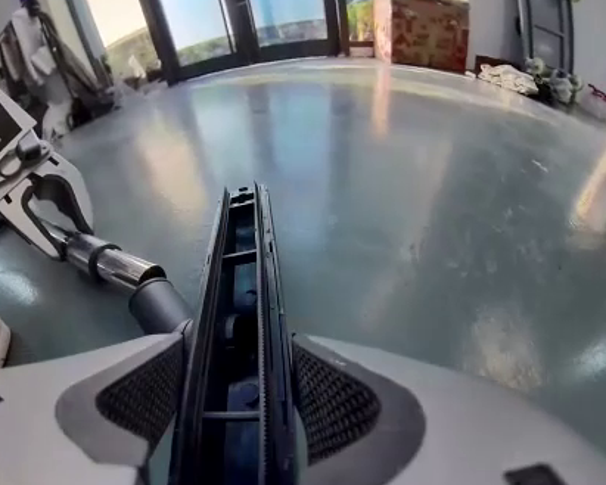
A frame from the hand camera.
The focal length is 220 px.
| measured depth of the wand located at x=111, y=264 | 15 centimetres |
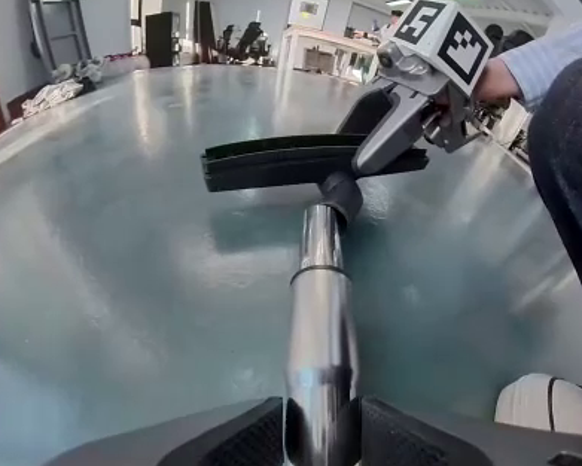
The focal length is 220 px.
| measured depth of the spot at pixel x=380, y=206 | 29 centimetres |
